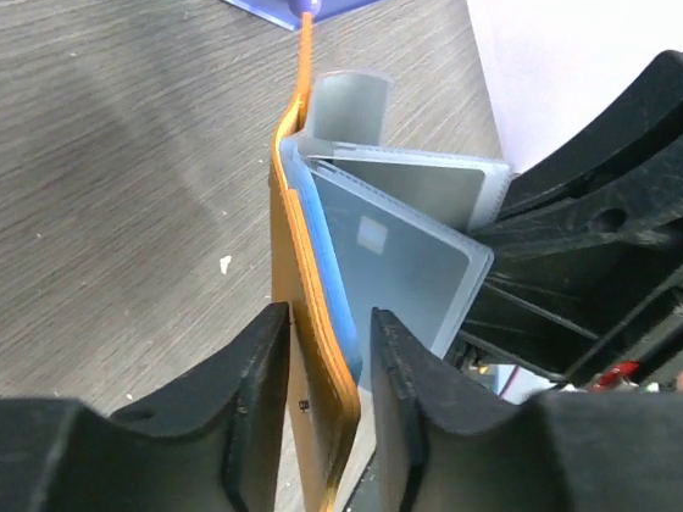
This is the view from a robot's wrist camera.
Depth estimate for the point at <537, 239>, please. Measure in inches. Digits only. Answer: 6.2
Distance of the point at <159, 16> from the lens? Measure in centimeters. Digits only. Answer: 25.5
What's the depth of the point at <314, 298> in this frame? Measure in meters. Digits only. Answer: 0.124
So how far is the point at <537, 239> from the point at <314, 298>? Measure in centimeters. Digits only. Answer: 7.5
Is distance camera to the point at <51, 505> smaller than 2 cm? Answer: No
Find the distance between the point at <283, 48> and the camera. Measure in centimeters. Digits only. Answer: 33.5
